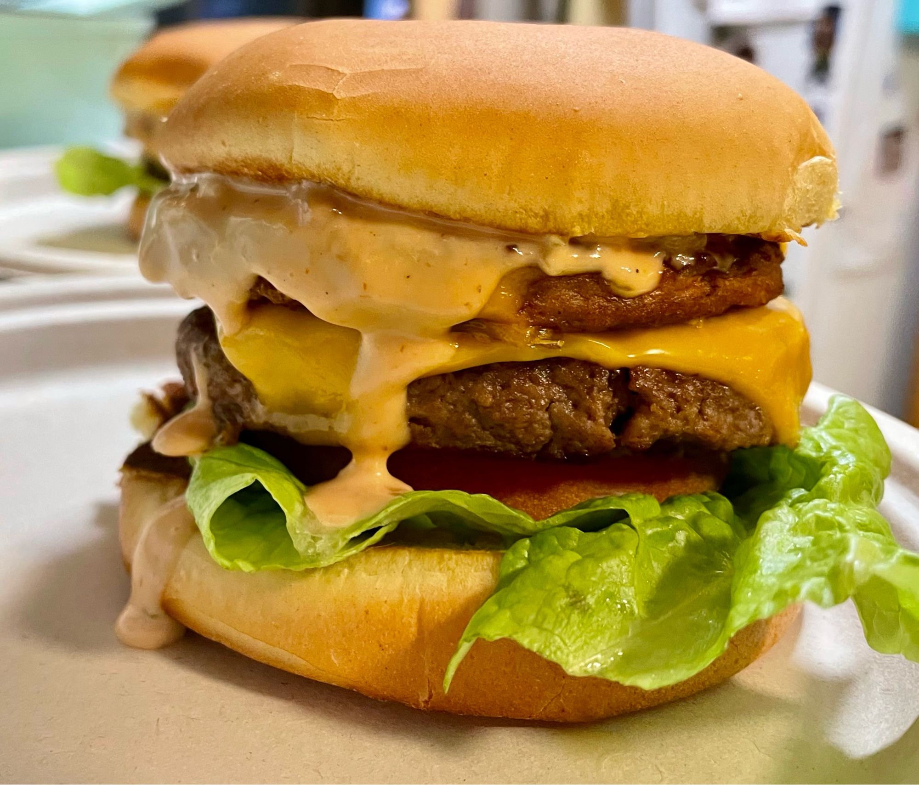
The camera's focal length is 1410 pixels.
> From where this photo was taken, how far away is the beef patty near (516, 404)?
A. 45 cm B. 22 cm C. 189 cm D. 92 cm
B
> Tell me how far it is between the yellow cheese near (694, 348) and the top bun near (513, 125).
A. 3 cm B. 5 cm
B
> How far away does the top bun near (513, 125) sit from the point where this was shot?
A. 33 cm B. 20 cm
B
> please estimate depth for the yellow cheese near (694, 348)
A. 22 cm B. 11 cm
A
> Work out whether pixel (201, 324) or pixel (614, 265) is the more distant one.
A. pixel (614, 265) B. pixel (201, 324)
B
